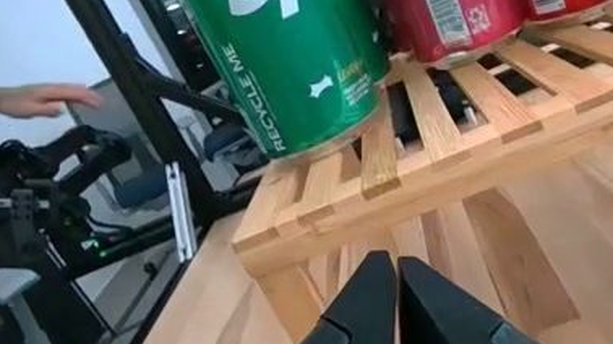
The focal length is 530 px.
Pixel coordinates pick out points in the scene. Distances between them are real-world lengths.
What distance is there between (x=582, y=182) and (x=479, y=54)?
0.753ft

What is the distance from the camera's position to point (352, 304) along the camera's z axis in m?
0.079

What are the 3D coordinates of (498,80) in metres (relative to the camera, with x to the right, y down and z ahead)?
(0.093, -0.044, 0.248)

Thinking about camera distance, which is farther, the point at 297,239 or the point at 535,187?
the point at 535,187

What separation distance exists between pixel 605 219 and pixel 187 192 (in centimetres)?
59.1

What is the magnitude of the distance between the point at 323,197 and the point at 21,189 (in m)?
0.764

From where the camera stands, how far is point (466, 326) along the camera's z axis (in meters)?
0.070

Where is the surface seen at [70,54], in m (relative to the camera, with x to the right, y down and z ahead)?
(-1.378, -0.691, 3.237)

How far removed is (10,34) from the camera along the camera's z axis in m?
2.944

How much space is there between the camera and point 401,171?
0.641 ft

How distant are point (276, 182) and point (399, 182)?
82 mm

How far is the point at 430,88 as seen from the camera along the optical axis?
268 mm

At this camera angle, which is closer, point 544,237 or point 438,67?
point 438,67

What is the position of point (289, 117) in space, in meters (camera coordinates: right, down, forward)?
(-0.007, -0.025, 0.243)

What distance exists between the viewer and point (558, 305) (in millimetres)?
329

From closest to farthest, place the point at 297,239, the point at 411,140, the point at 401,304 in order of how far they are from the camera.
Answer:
the point at 401,304 < the point at 297,239 < the point at 411,140

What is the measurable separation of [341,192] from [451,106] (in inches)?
3.12

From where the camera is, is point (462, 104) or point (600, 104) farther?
point (462, 104)

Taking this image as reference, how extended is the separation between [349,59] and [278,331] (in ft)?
0.974

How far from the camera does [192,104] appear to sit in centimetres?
78.8

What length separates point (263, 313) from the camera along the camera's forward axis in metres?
0.509

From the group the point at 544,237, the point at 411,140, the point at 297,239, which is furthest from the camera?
the point at 544,237

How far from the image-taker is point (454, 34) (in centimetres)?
27.8
